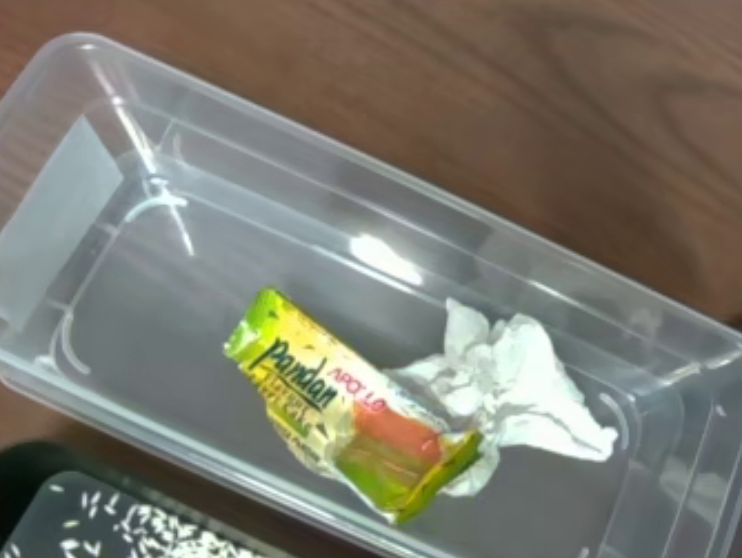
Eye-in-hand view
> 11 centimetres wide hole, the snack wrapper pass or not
Yes.
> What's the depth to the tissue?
33.9 centimetres.
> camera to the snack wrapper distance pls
33.6 centimetres.
